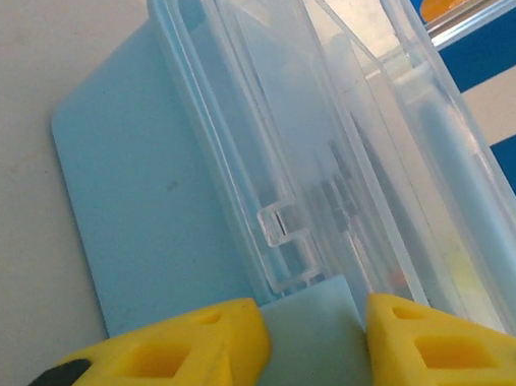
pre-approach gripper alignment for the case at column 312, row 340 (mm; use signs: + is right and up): (+2, -1)
